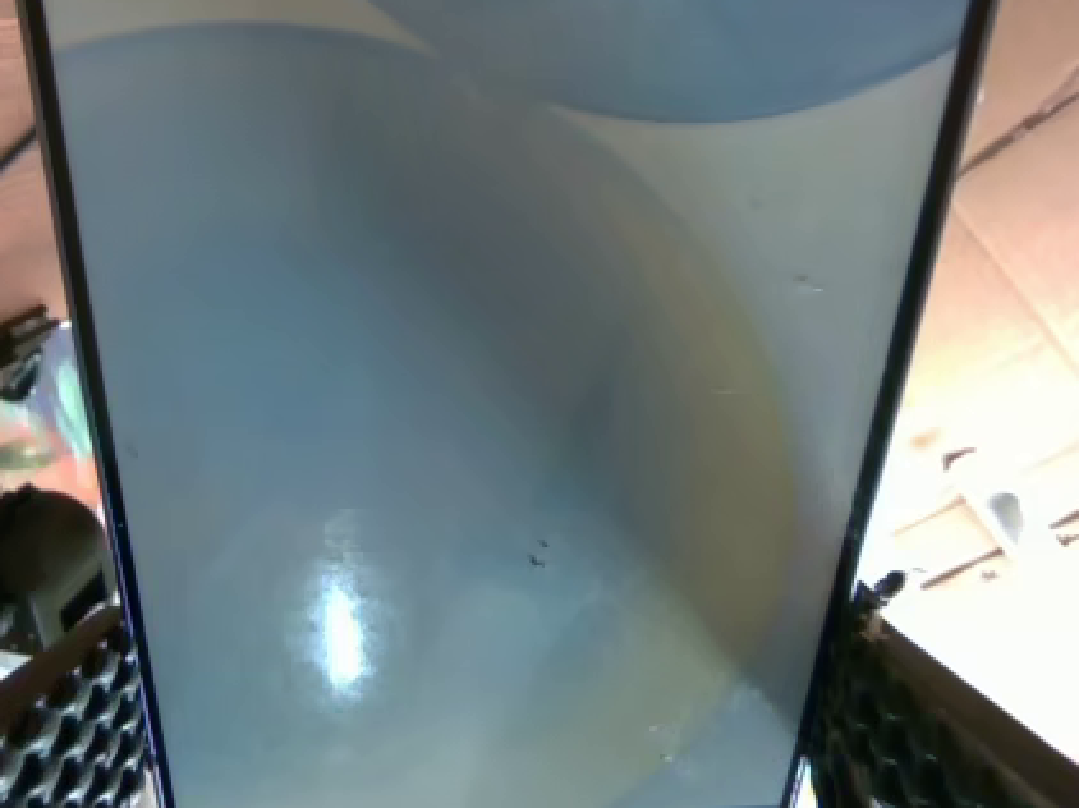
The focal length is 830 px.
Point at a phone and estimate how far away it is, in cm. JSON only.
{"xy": [504, 152], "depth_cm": 6.7}
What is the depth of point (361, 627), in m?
0.085
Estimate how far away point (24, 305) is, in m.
0.544
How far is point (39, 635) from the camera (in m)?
0.439
